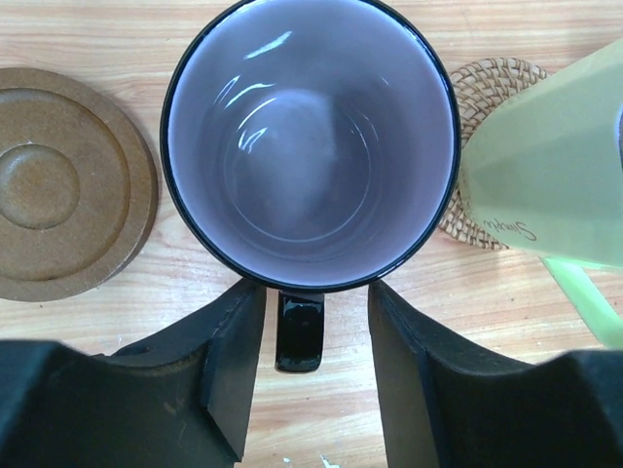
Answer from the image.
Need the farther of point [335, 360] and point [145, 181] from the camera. Point [335, 360].
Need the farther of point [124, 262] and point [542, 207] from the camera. Point [124, 262].
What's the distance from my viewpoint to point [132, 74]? About 19.0 cm.
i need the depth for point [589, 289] Somewhere near 16.8 cm.
